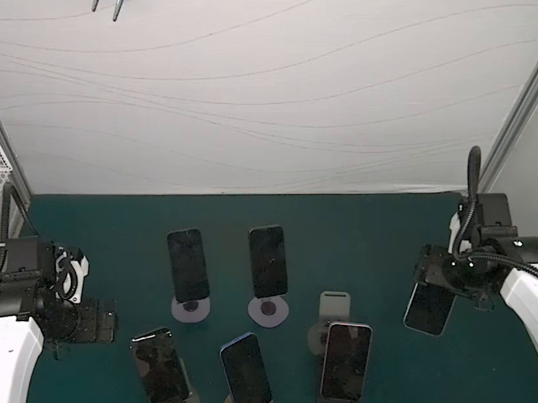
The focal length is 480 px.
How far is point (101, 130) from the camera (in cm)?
111.3
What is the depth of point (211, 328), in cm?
102.1
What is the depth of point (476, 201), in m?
0.661
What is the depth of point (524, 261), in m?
0.566
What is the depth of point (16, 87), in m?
1.023
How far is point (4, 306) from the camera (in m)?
0.528
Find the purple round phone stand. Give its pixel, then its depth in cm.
(268, 312), 102.3 cm
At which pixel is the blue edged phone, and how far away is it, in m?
(242, 364), 0.791 m
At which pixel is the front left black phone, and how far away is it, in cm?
(171, 381), 85.0 cm
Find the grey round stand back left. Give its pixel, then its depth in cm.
(196, 311), 102.5 cm
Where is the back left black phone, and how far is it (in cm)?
(188, 268), 96.0 cm
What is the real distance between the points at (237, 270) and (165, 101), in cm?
41.8
